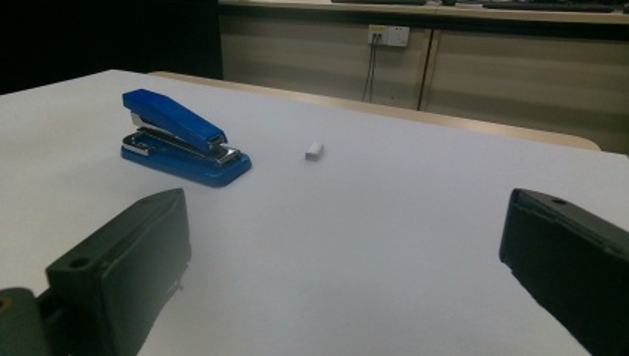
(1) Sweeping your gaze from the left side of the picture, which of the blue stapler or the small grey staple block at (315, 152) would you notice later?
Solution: The small grey staple block
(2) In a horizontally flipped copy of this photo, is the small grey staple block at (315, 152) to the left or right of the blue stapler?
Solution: Left
